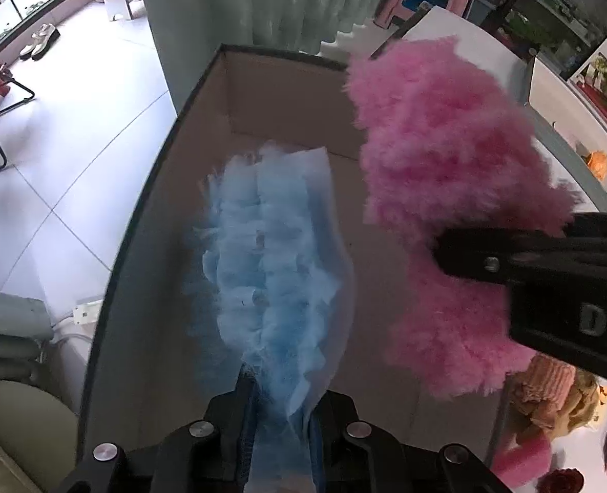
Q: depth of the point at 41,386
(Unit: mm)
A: 577
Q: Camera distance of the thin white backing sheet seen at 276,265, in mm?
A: 113
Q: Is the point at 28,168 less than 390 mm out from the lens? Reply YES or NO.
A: NO.
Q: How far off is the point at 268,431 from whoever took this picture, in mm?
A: 89
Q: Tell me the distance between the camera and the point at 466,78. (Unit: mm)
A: 72
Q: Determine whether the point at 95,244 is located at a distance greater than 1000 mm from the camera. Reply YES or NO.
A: NO.
